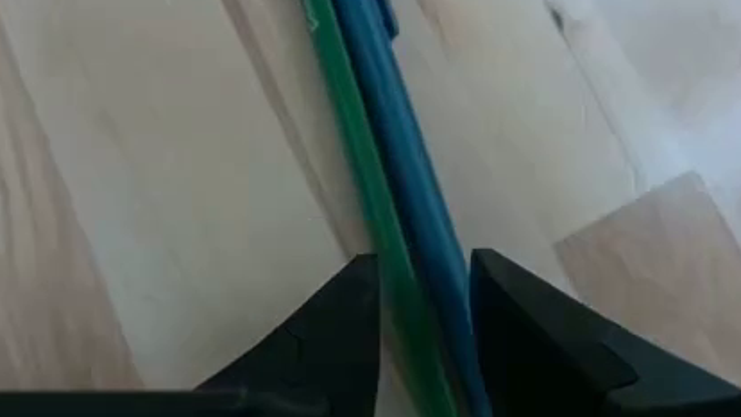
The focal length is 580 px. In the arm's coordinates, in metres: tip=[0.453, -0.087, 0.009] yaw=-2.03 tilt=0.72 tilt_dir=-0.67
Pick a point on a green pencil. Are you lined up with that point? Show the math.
Green pencil: at (405, 297)
Where the gripper would land if it went straight down: (422, 276)
Offset right in the image ≈ -0.003 m
Offset up in the image ≈ -0.004 m
Image right, in the arm's axes = (cos(yaw), sin(yaw)) = (cos(-2.03), sin(-2.03)) = (-0.443, -0.896)
Image up, in the arm's axes = (-sin(yaw), cos(yaw)) = (0.896, -0.443)
Move = offset right * image right + offset up * image up = -0.003 * (-0.443, -0.896) + (-0.004) * (0.896, -0.443) = (-0.002, 0.004) m
Goal = tip + move = (0.453, -0.087) + (-0.002, 0.004) = (0.451, -0.083) m
Distance to move = sqrt((-0.002)^2 + 0.004^2) = 0.004 m
Lined up (within 0.02 m)? 0.004 < 0.02, so yes
